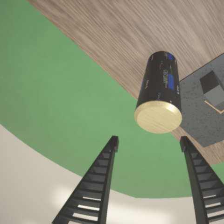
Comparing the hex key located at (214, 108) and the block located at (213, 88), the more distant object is the hex key.
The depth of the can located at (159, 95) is one hundred thirty-five millimetres.
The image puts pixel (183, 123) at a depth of three hundred nineteen millimetres.
